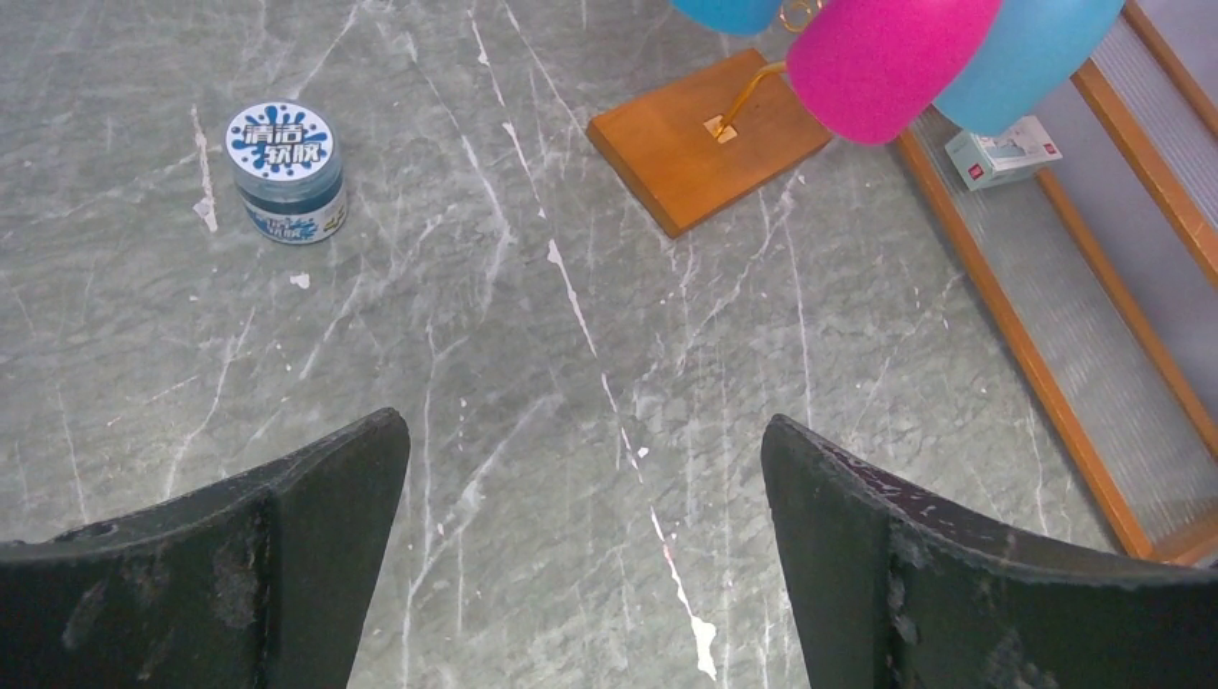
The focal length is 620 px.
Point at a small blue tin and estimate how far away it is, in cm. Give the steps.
Location: (280, 137)
Endpoints: (271, 102), (306, 243)
Size in the image = √((306 - 271)² + (243 - 102)²) = 145 px
True size ≈ 8.8 cm
Distance from the camera = focal length × true size / size in the image = 620 × 8.8 / 145 = 37.6 cm
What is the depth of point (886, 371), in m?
0.53
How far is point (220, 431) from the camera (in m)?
0.36
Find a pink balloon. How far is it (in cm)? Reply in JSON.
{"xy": [881, 50], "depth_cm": 30.6}
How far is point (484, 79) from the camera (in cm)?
51.8
